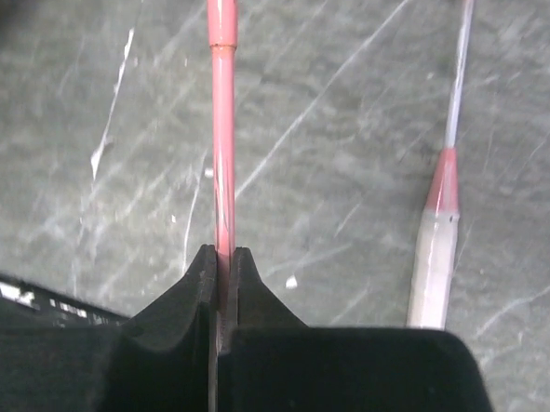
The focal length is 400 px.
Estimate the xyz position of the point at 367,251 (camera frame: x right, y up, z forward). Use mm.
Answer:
(70, -35, 317)

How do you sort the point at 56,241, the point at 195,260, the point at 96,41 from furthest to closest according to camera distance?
the point at 56,241
the point at 96,41
the point at 195,260

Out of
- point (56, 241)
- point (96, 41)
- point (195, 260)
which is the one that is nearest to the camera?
point (195, 260)

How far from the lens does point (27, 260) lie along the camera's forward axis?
31.3 cm

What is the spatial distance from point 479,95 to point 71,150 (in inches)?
11.93

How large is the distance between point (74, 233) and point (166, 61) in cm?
15.2

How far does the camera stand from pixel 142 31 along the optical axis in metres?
0.282

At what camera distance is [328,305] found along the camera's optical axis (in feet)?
1.065

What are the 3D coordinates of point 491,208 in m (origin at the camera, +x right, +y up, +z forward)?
(0.160, -0.002, 0.313)

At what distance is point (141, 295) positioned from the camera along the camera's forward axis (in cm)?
32.0

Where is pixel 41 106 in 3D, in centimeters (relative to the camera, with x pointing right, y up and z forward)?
(-17.7, 7.5, 28.9)

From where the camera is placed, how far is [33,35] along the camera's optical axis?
28.0cm

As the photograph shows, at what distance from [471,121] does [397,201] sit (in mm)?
76

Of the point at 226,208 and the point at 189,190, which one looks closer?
the point at 226,208

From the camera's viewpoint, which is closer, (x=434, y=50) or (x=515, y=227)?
(x=434, y=50)

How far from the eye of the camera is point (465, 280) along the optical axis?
12.72 inches

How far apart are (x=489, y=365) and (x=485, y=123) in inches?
7.53

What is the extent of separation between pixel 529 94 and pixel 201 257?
28.3 centimetres

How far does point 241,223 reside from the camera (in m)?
0.310

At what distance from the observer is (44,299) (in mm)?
319

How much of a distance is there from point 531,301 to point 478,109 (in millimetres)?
155

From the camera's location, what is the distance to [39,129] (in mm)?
293

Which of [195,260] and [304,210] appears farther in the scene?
[304,210]
